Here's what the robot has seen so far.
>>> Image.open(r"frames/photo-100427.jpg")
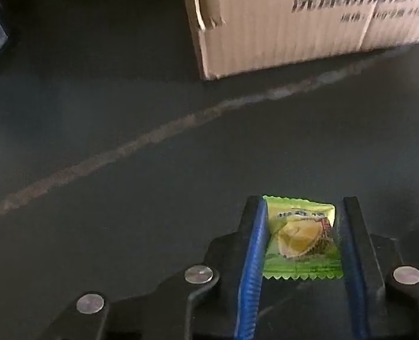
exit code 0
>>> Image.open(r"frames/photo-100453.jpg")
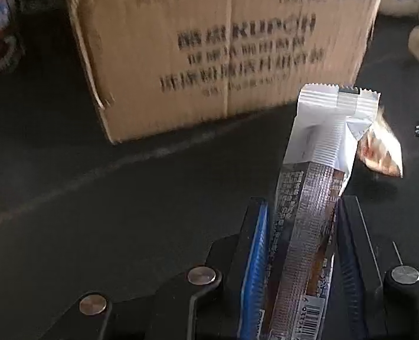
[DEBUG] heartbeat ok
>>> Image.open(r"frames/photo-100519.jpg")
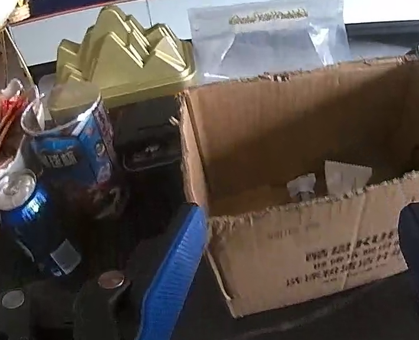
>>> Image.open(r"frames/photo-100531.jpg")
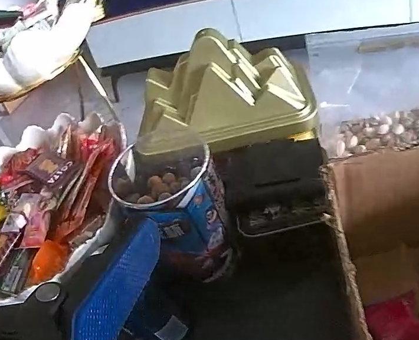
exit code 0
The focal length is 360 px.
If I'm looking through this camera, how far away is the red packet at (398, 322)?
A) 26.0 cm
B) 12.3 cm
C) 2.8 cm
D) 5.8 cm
A
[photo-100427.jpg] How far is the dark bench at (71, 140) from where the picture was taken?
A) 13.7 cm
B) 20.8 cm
B
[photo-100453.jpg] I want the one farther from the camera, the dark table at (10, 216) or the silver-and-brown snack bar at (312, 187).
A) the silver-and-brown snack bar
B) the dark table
B
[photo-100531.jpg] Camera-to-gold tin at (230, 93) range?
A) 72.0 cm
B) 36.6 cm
B
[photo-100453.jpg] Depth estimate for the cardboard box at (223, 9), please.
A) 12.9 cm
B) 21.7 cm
B
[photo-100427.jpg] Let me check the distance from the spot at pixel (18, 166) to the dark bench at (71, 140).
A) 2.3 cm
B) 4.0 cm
B
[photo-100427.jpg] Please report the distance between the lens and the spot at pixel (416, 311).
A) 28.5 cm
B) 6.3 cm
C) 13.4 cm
B
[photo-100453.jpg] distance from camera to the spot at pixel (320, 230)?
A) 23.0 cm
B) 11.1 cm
B
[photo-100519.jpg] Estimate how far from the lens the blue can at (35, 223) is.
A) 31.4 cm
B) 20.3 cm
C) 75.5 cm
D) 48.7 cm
A
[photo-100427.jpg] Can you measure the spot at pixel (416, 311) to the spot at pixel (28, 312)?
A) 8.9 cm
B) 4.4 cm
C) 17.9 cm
C
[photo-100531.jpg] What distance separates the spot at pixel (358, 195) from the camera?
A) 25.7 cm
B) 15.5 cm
A
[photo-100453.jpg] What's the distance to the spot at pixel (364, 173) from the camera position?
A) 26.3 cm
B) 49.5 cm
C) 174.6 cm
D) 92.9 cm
A
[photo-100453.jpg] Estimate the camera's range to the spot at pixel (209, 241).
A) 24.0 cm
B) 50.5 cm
A
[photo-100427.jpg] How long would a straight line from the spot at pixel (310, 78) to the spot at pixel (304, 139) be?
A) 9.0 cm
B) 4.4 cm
B
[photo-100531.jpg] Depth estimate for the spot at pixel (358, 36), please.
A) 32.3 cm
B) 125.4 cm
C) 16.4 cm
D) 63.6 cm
A
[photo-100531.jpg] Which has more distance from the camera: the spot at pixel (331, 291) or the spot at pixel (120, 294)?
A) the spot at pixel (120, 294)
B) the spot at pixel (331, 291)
B
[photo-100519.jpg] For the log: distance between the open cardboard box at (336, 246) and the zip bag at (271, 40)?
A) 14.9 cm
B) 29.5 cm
B
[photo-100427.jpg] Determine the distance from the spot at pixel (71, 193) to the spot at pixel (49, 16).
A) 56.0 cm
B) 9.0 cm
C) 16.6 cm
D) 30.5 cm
C
